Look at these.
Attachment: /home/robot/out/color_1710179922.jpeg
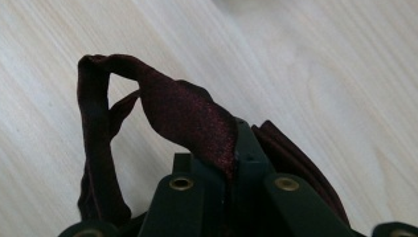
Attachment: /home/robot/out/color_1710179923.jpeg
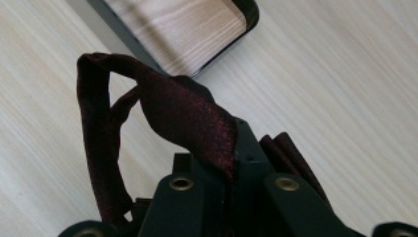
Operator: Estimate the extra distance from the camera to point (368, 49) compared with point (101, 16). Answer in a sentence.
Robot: The additional distance from the camera to point (368, 49), beyond point (101, 16), is 6.6 cm.
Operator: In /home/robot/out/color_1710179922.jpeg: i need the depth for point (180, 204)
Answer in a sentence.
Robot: The scene depth at point (180, 204) is 6.4 cm.
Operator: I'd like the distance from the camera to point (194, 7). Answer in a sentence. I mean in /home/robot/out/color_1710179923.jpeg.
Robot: Point (194, 7) appears at a camera distance of 24.8 cm.
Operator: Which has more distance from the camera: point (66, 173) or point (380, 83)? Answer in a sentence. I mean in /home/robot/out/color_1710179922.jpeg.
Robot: Depth comparison of point (380, 83) and point (66, 173): the farther is point (380, 83).
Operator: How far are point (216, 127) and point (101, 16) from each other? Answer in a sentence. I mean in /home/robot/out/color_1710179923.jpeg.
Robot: Point (216, 127) and point (101, 16) sit about 18.9 cm from each other.
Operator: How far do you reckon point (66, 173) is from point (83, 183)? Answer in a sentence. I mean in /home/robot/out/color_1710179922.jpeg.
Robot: A straight line from point (66, 173) to point (83, 183) would be 1.2 cm long.
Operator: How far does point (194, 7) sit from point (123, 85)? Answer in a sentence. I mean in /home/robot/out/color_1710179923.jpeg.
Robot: In the real scene, point (123, 85) and point (194, 7) are separated by 9.1 cm, point to point.
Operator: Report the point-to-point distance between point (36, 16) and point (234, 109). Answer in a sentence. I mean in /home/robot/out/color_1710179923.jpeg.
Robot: The segment joining point (36, 16) and point (234, 109) has a length of 17.6 cm.
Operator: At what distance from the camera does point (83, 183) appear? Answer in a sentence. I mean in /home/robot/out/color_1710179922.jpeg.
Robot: From where the picture was taken, point (83, 183) is about 15.9 cm away.
